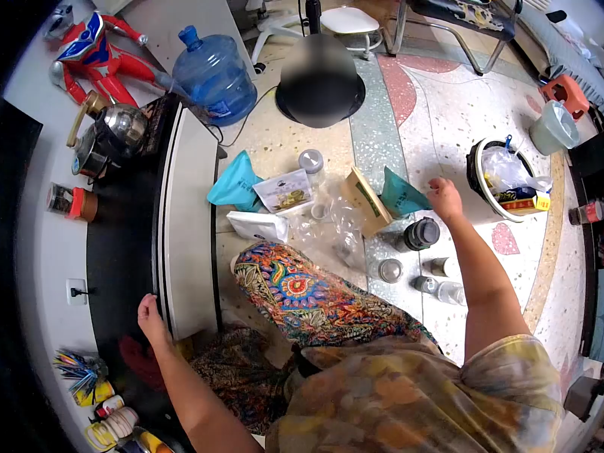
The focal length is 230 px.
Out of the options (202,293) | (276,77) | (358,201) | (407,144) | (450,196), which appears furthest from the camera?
(276,77)

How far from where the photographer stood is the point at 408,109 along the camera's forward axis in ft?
2.75

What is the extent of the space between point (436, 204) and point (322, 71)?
34.83 inches

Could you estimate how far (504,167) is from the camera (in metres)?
0.41

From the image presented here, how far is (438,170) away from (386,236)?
0.35 metres

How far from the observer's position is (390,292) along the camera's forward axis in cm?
73.2

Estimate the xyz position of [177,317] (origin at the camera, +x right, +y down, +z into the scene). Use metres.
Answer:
(-0.305, 0.210, 0.468)

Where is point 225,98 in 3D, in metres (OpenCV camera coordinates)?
(-0.321, -0.509, 0.795)

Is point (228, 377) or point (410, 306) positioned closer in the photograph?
point (228, 377)

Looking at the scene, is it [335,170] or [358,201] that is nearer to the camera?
[358,201]

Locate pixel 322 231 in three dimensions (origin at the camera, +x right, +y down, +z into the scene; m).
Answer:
(0.068, 0.016, 0.774)

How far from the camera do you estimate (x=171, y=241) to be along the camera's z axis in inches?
19.79

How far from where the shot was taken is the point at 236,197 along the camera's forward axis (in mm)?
676

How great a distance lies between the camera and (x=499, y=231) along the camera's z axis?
68.4 cm

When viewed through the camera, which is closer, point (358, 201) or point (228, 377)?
point (228, 377)

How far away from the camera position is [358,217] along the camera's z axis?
696 millimetres

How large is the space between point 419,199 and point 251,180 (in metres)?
0.49

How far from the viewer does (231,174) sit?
2.073ft

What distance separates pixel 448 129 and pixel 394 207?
534 mm

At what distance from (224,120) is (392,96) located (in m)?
0.75

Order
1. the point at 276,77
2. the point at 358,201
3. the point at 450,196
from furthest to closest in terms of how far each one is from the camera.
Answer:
the point at 276,77
the point at 358,201
the point at 450,196

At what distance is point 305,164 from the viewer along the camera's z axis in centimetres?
69.9

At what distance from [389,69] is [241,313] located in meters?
1.27
